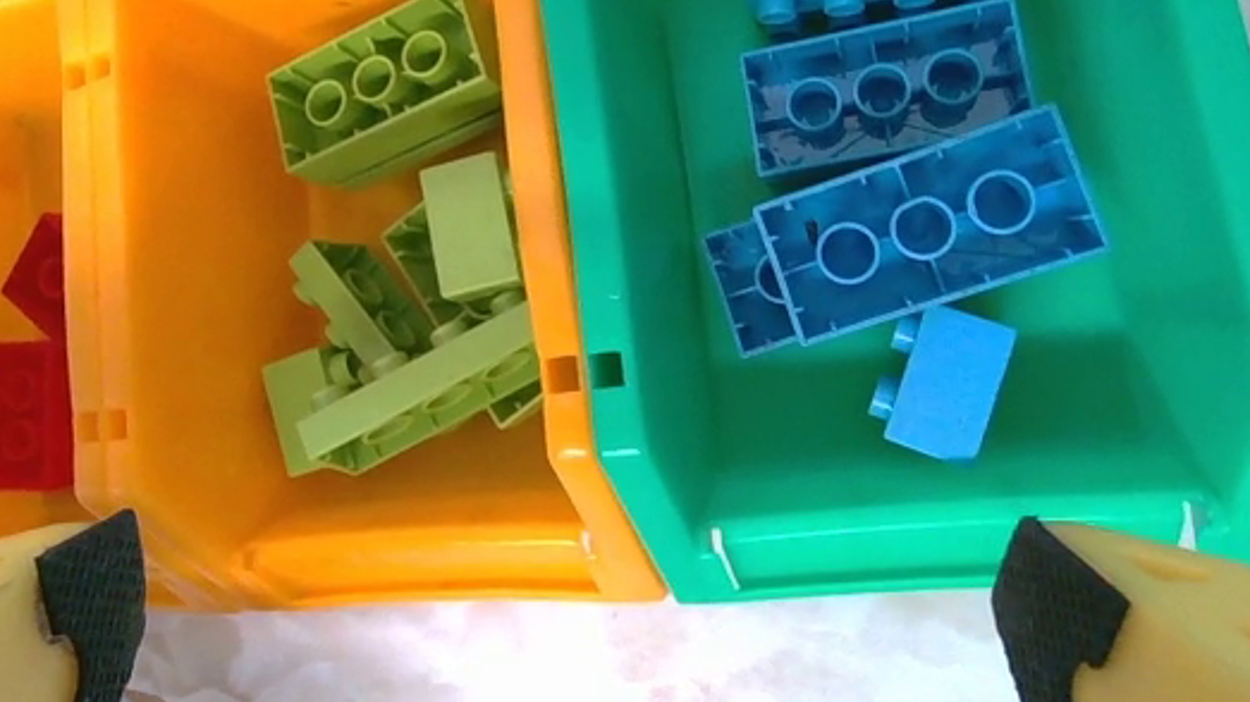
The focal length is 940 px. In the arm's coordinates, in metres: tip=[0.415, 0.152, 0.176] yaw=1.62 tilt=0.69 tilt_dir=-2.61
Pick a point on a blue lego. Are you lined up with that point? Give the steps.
Blue lego: at (954, 218)
Where the gripper would land if lowered straight down: (786, 435)
Gap right in the picture ≈ 0.042 m
Gap up in the picture ≈ 0.047 m
Picture right, in the arm's axes = (cos(yaw), sin(yaw)) = (cos(1.62), sin(1.62)) = (-0.049, 0.999)
Picture up, in the arm's axes = (-sin(yaw), cos(yaw)) = (-0.999, -0.049)
Move = gap right · picture right + gap up · picture up = 0.042 · (-0.049, 0.999) + 0.047 · (-0.999, -0.049) = (-0.049, 0.040) m
New position = tip + move = (0.415, 0.152) + (-0.049, 0.040) = (0.366, 0.192) m
Distance to move = √((-0.049)² + 0.040²) = 0.063 m
Lined up (within 0.02 m)? 0.063 ≥ 0.02, so no
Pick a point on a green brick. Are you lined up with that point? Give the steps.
Green brick: at (402, 87)
Where the gripper would land if lowered straight down: (786, 435)
Gap right in the picture ≈ -0.095 m
Gap up in the picture ≈ 0.094 m
Picture right, in the arm's axes = (cos(yaw), sin(yaw)) = (cos(1.62), sin(1.62)) = (-0.049, 0.999)
Picture up, in the arm's axes = (-sin(yaw), cos(yaw)) = (-0.999, -0.049)
Move = gap right · picture right + gap up · picture up = -0.095 · (-0.049, 0.999) + 0.094 · (-0.999, -0.049) = (-0.089, -0.100) m
New position = tip + move = (0.415, 0.152) + (-0.089, -0.100) = (0.326, 0.052) m
Distance to move = √((-0.089)² + (-0.100)²) = 0.134 m
Lined up (within 0.02 m)? 0.134 ≥ 0.02, so no
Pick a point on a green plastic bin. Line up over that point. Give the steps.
Green plastic bin: at (1162, 395)
Where the gripper would land if lowered straight down: (786, 435)
Gap right in the picture ≈ 0.082 m
Gap up in the picture ≈ 0.011 m
Picture right, in the arm's axes = (cos(yaw), sin(yaw)) = (cos(1.62), sin(1.62)) = (-0.049, 0.999)
Picture up, in the arm's axes = (-sin(yaw), cos(yaw)) = (-0.999, -0.049)
Move = gap right · picture right + gap up · picture up = 0.082 · (-0.049, 0.999) + 0.011 · (-0.999, -0.049) = (-0.015, 0.081) m
New position = tip + move = (0.415, 0.152) + (-0.015, 0.081) = (0.400, 0.233) m
Distance to move = √((-0.015)² + 0.081²) = 0.082 m
Lined up already (within 0.02 m)? 0.082 ≥ 0.02, so no
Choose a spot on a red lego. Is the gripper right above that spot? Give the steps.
Red lego: at (25, 454)
Where the gripper would land if lowered straight down: (786, 435)
Gap right in the picture ≈ -0.240 m
Gap up in the picture ≈ -0.010 m
Picture right, in the arm's axes = (cos(yaw), sin(yaw)) = (cos(1.62), sin(1.62)) = (-0.049, 0.999)
Picture up, in the arm's axes = (-sin(yaw), cos(yaw)) = (-0.999, -0.049)
Move = gap right · picture right + gap up · picture up = -0.240 · (-0.049, 0.999) + (-0.010) · (-0.999, -0.049) = (0.022, -0.239) m
New position = tip + move = (0.415, 0.152) + (0.022, -0.239) = (0.437, -0.087) m
Distance to move = √(0.022² + (-0.239)²) = 0.240 m
Lined up (within 0.02 m)? 0.240 ≥ 0.02, so no
